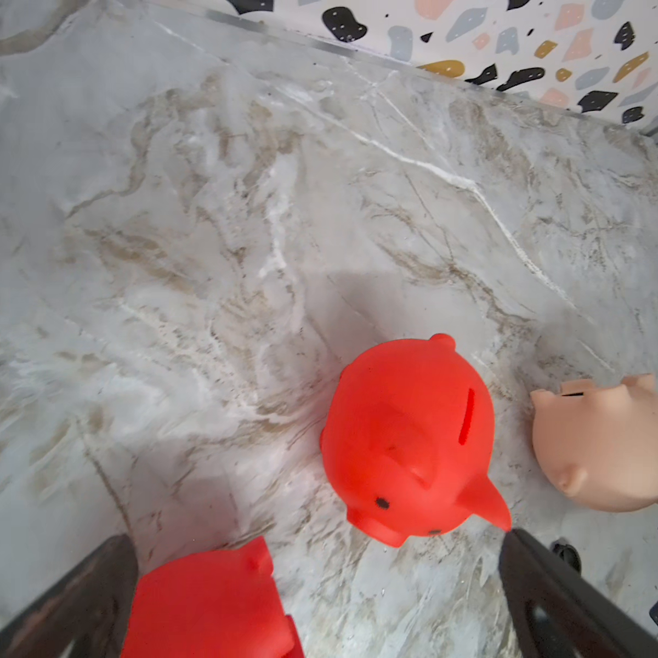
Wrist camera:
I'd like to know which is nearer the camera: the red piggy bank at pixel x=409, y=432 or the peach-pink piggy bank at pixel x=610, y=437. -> the red piggy bank
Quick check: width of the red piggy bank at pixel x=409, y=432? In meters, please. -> 0.102 m
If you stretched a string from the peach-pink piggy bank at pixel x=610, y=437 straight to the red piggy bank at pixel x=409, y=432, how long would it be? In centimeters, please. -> 20.0 cm
